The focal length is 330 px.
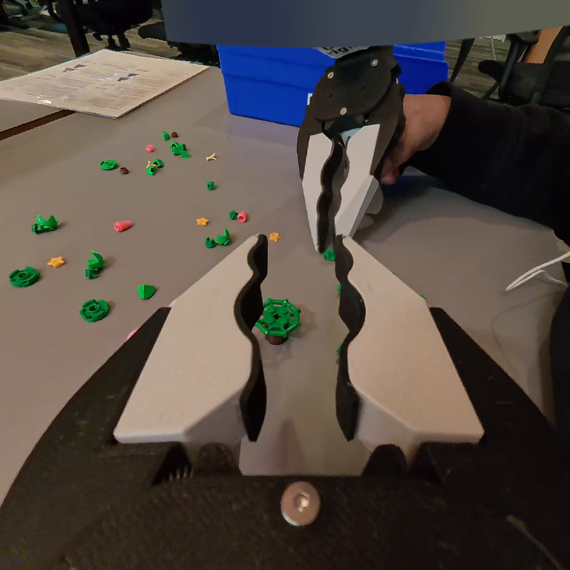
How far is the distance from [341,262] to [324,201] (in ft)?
0.507

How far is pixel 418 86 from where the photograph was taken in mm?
364

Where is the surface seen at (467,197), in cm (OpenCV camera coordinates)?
(20.3, -9.7, 35.2)

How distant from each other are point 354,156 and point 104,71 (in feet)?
1.765

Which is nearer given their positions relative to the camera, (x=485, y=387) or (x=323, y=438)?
(x=485, y=387)

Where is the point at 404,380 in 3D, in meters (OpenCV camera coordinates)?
(0.027, 0.021, 0.073)

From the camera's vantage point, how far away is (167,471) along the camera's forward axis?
61 millimetres

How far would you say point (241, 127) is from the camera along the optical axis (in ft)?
1.460

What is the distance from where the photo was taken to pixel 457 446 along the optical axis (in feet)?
0.199

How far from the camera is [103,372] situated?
79 millimetres

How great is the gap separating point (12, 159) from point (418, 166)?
0.421 metres

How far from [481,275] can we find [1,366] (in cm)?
32.8

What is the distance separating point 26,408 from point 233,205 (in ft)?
0.689

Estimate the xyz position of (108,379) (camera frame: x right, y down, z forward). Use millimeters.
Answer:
(-38, 21, 77)

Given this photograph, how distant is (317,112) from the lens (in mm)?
278

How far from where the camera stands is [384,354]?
3.13 inches

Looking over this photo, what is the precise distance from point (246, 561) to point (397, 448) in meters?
0.030

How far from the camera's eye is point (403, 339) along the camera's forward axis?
83 millimetres

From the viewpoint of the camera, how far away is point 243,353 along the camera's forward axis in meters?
0.081
